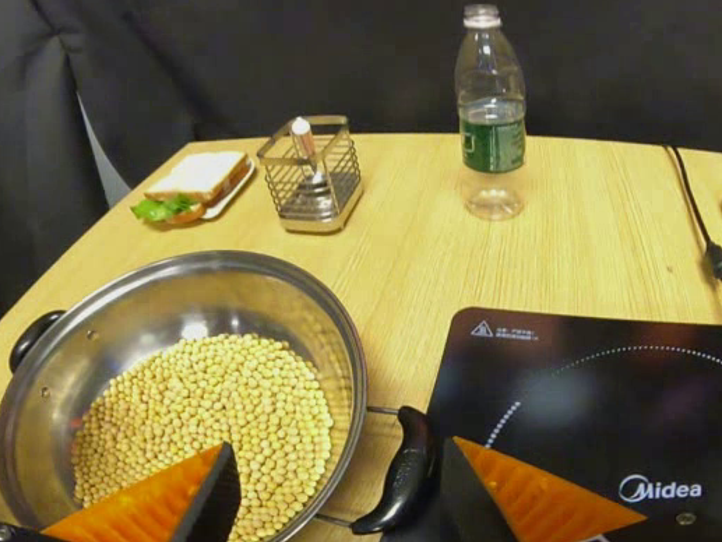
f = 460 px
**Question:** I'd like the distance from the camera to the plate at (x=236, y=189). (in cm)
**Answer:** 58.4 cm.

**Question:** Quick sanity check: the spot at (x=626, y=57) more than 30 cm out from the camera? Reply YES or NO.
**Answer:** YES.

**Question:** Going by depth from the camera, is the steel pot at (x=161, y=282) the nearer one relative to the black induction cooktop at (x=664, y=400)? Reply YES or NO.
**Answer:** NO.

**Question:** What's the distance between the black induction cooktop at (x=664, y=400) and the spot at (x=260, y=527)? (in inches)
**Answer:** 10.1 in.

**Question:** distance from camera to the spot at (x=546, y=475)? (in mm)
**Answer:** 108 mm.

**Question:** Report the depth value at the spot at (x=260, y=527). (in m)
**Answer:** 0.220 m.

